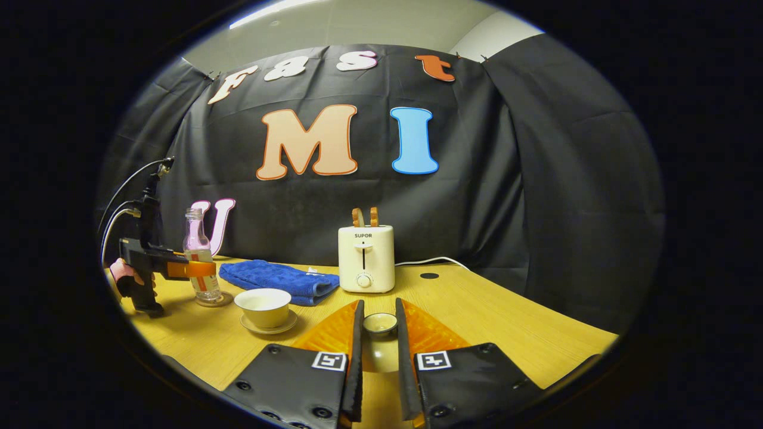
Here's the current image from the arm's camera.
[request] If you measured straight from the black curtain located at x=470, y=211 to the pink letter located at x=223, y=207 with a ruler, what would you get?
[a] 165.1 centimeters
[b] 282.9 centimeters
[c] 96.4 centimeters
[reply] c
